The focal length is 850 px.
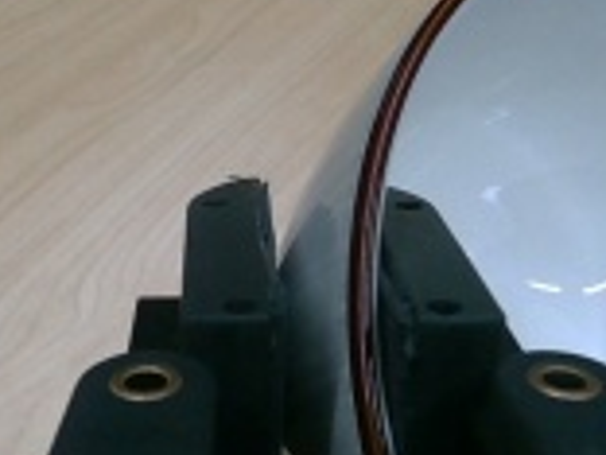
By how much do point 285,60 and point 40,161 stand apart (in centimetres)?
11.8

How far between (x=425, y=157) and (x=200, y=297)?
77 millimetres

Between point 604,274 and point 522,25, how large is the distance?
2.20 inches

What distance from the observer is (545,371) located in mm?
80

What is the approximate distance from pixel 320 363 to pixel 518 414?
0.084 feet

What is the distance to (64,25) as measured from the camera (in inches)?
15.39

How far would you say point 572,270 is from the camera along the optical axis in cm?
17.5

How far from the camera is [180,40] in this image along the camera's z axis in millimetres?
389

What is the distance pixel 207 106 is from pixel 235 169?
0.04 m

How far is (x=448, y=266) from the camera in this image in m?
0.09

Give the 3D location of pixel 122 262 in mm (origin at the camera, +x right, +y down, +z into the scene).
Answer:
(-70, 14, 320)

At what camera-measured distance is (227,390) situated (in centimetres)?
8.4

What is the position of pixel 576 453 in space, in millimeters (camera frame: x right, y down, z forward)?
(22, 18, 68)

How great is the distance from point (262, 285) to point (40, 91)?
0.31 m

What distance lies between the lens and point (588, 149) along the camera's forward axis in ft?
0.56

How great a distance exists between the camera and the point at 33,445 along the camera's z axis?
0.906ft

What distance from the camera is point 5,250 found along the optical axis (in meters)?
0.32

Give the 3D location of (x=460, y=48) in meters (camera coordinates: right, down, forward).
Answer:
(0.027, -0.030, 0.148)
